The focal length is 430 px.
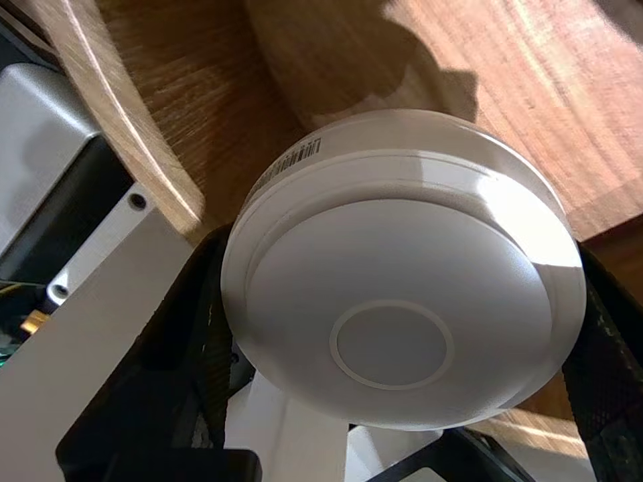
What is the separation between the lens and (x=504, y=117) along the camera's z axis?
205mm

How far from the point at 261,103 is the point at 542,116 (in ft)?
0.44

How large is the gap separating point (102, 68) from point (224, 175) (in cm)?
5.3

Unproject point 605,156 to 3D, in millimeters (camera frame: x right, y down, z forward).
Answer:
(137, -41, 202)

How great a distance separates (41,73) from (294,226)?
237 mm

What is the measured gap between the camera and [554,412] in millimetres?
171

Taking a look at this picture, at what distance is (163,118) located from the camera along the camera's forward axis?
14.4cm

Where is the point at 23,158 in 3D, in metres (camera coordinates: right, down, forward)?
(-0.176, -0.048, 0.258)

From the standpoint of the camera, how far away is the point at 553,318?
0.08 m

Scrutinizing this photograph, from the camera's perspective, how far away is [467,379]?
0.09 m

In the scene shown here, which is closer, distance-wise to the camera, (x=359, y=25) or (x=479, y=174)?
(x=479, y=174)

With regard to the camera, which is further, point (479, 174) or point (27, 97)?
point (27, 97)

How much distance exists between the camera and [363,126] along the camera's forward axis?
8.4 cm

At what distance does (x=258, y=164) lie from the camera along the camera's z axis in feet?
0.62

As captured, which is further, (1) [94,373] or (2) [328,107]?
(2) [328,107]

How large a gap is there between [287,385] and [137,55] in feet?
0.36

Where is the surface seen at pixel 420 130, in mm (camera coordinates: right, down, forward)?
(18, -21, 80)

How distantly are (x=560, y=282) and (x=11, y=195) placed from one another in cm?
30.6

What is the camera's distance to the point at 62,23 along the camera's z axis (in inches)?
4.72

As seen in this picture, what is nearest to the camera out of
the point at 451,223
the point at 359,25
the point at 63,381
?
the point at 451,223

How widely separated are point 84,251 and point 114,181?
2.19 inches

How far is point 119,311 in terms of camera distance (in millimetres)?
181

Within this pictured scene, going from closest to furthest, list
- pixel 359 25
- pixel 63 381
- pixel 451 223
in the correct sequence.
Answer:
1. pixel 451 223
2. pixel 63 381
3. pixel 359 25
